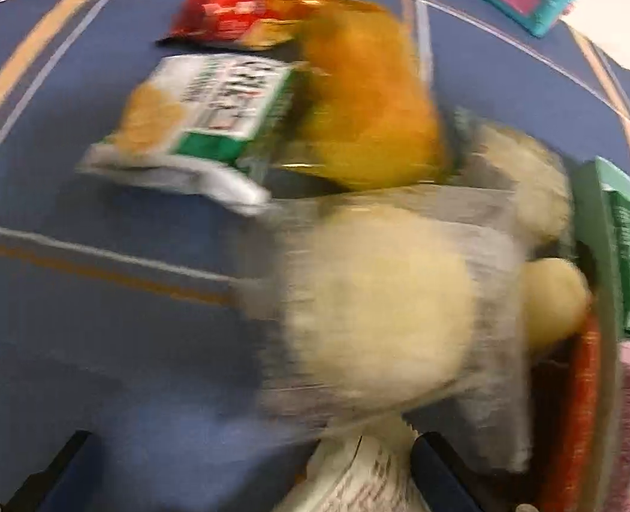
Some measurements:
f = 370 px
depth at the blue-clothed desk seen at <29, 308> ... 9.6 cm
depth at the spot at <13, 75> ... 13.4 cm
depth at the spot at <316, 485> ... 7.6 cm
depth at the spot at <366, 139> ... 9.5 cm
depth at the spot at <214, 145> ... 9.7 cm
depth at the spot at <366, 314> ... 7.6 cm
